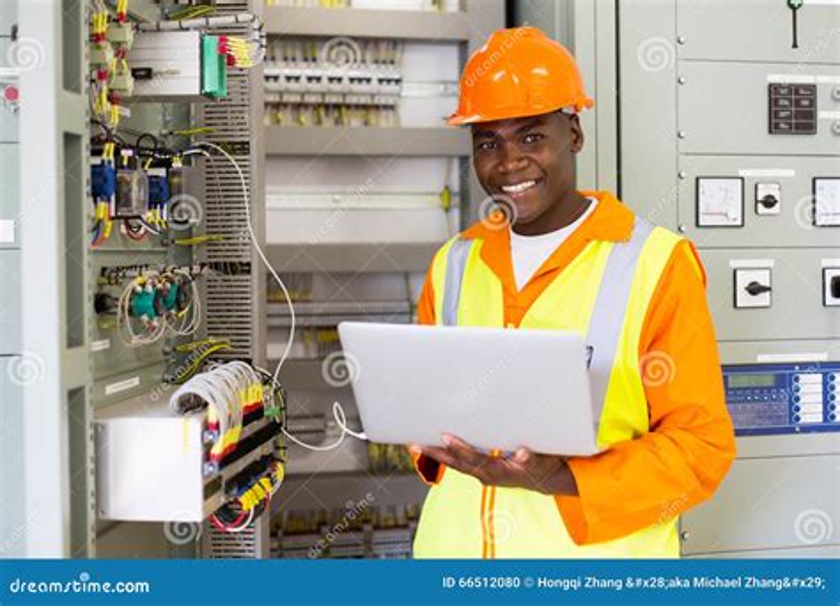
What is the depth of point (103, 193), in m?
1.896
